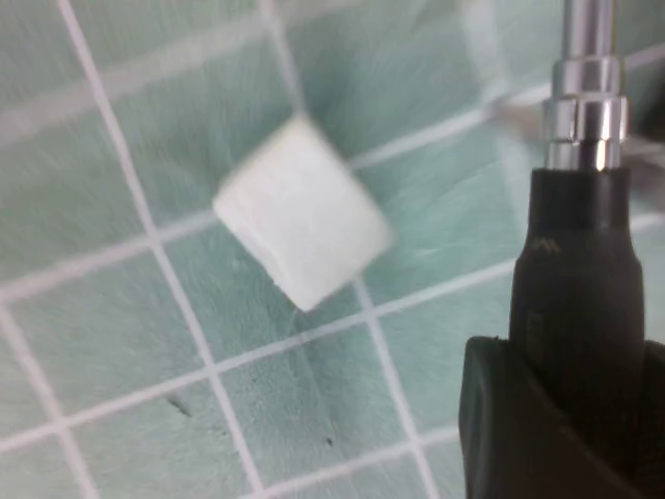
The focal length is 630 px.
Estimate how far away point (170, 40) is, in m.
0.166
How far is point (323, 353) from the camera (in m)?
0.180
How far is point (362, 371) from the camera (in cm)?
18.1
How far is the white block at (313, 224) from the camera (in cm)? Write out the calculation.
True size ≈ 3.5 cm
Edges: (252, 152), (357, 275)
Apparent size = √((357 − 252)² + (275 − 152)²) = 162 px
Depth = focal length × true size / apparent size = 630 × 3.5 / 162 = 13.6 cm
